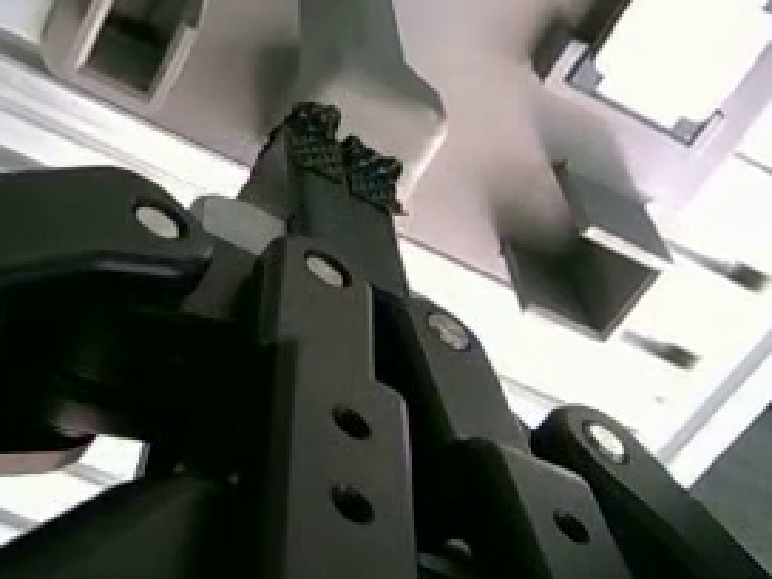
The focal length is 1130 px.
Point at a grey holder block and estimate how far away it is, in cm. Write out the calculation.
Pixel: (586, 285)
Endpoints: (542, 315), (630, 195)
Apparent size = √((630 - 542)² + (315 - 195)²) = 149 px
Actual size ≈ 5.0 cm
Depth = focal length · actual size / apparent size = 1130 · 5.0 / 149 = 37.9 cm
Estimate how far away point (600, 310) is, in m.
0.369
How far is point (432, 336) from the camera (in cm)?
12.7
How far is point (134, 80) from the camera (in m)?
0.329
